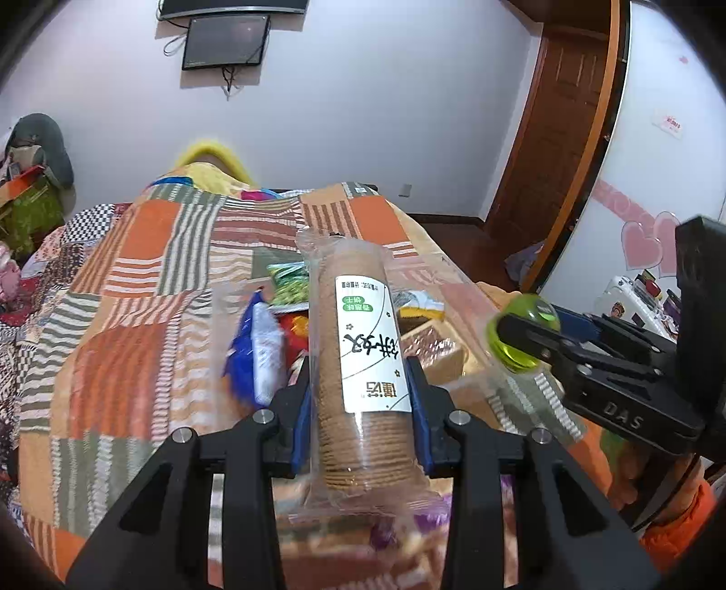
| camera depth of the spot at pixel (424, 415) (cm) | 8 |
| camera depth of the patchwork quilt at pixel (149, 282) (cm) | 40 |
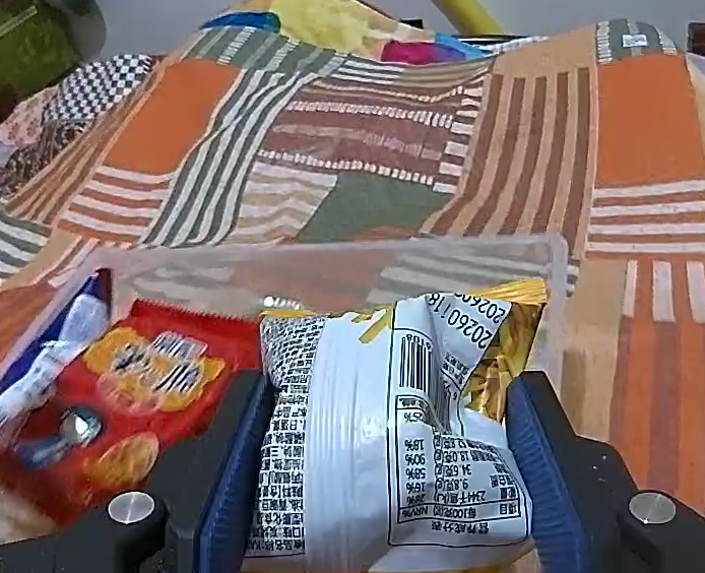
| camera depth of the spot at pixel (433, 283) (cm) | 26 |
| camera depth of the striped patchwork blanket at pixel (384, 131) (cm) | 59 |
